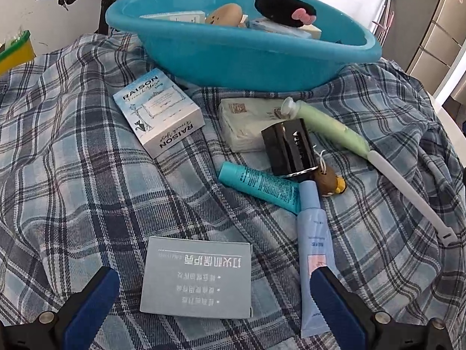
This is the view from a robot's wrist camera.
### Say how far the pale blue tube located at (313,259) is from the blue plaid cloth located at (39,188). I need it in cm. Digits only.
22.3

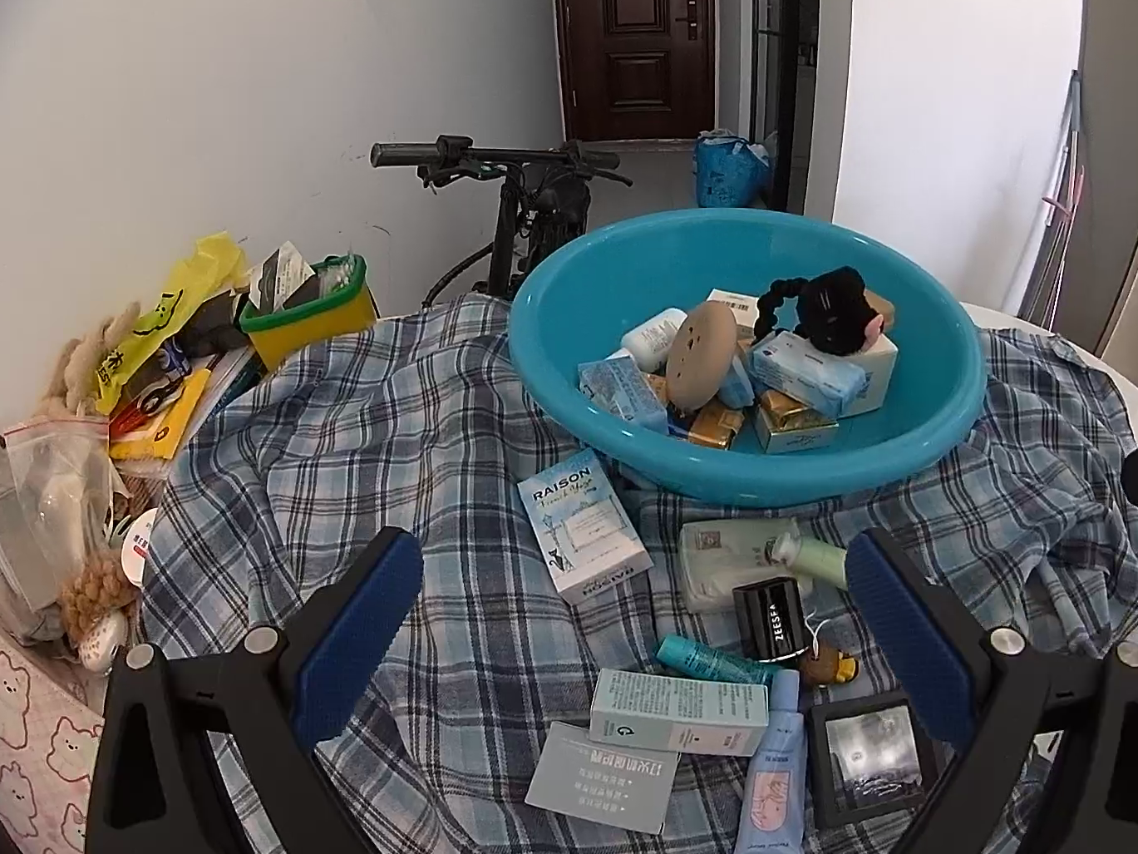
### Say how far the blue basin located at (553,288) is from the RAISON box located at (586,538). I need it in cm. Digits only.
19.6

